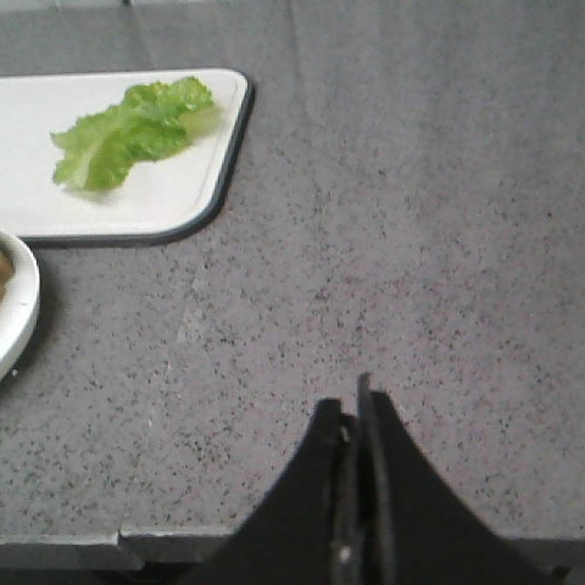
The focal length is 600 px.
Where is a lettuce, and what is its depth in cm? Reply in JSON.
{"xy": [159, 116], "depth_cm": 47.5}
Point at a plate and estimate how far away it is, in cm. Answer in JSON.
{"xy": [4, 338], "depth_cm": 35.6}
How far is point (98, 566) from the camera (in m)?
0.296
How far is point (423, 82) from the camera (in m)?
0.546
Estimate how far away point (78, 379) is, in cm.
34.2
